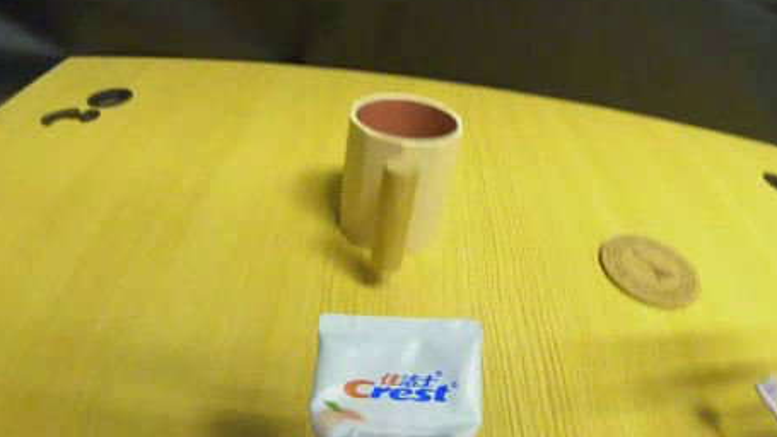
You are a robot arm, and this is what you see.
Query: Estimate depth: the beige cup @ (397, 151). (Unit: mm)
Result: About 339 millimetres
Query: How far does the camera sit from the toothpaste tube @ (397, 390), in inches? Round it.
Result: About 5 inches
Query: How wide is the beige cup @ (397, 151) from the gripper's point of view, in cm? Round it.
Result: About 7 centimetres
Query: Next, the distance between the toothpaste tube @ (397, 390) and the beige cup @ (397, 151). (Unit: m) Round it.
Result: About 0.23 metres
